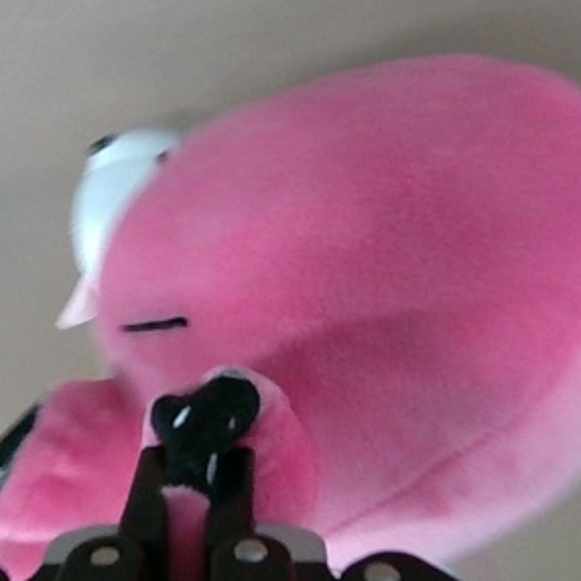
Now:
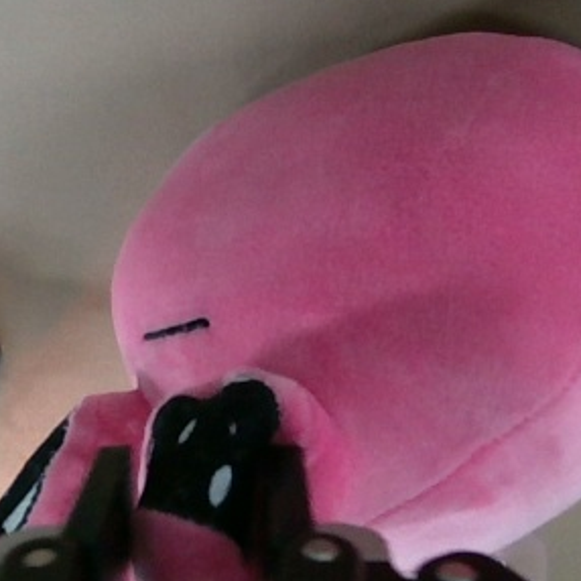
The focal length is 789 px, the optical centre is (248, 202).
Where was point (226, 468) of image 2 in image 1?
moved
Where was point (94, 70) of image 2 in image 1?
out of view
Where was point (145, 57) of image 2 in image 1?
out of view
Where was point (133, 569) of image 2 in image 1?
on the gripper
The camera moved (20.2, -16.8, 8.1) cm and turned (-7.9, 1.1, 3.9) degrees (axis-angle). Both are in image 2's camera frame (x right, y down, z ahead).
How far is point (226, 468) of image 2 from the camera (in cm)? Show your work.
In image 1: it moved, so can't triangulate
Estimated depth ≈ 14.5 cm
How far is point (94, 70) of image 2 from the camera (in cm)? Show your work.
In image 1: out of view, so can't triangulate
Estimated depth ≈ 34.0 cm
